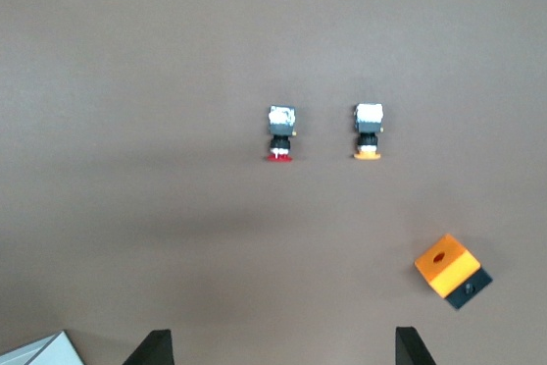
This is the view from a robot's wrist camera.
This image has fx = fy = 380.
### What lateral and vertical jog brings the TCP onto the line toward the toy figurine at (x=279, y=135)? (in cm)
left 2.7cm and up 10.2cm

### What is the forward (approach-axis) distance from the jaw tips to the toy figurine at (x=279, y=135)? (in cm)
39.5cm

